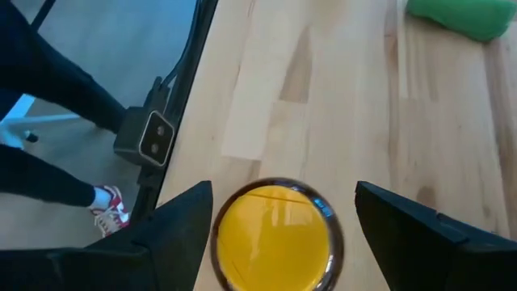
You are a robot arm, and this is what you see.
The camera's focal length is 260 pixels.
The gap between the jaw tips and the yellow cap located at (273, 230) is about 0.02 m.
